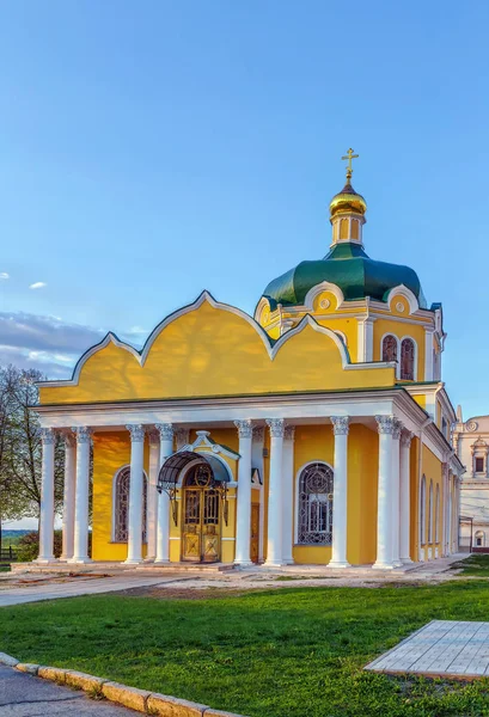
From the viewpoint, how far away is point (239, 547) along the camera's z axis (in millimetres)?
23062

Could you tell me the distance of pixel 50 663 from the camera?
26.7 feet

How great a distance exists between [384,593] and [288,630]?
612cm

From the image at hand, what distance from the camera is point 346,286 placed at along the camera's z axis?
29391mm

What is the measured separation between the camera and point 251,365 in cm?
2409

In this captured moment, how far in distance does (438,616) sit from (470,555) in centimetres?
2844

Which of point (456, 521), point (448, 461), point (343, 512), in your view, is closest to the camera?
point (343, 512)

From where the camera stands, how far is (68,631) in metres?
10.3

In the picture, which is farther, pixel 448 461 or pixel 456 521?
pixel 456 521

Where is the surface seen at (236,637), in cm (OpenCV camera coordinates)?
(-9, 305, 948)

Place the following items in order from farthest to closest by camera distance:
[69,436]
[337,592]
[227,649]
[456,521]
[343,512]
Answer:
[456,521] > [69,436] > [343,512] > [337,592] > [227,649]

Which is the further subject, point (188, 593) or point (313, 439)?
point (313, 439)

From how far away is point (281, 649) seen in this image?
856 centimetres

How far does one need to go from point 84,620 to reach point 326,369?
42.6ft

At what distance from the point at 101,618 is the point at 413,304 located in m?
20.5

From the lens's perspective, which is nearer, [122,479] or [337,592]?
[337,592]

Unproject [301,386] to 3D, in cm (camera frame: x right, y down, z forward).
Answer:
(155, 76, 2338)

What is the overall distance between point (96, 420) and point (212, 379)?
374cm

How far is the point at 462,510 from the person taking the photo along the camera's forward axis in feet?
204

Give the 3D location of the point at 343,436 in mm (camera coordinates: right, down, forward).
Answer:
(2564, 2024, 22422)

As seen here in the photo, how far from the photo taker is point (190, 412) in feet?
79.5

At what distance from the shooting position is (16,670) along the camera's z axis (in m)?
8.02

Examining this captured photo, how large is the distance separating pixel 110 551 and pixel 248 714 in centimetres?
2154
